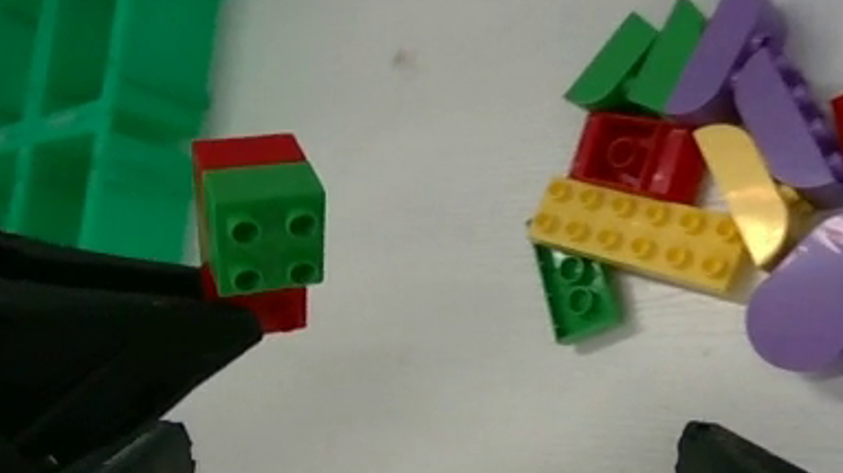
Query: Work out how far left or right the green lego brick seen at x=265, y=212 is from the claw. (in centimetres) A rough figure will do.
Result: left by 5
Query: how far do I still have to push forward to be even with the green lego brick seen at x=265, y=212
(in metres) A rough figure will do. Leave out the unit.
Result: 0.10
